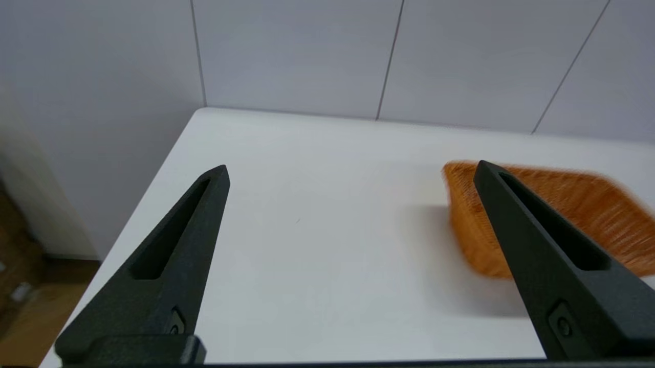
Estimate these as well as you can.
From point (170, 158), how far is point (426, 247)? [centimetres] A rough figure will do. ~45 cm
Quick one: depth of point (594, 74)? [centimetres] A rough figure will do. ~73 cm
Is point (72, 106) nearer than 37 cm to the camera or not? no
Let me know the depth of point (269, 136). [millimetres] ~659 mm
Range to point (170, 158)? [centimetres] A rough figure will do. ~57 cm
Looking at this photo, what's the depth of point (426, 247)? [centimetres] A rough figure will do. ~49 cm
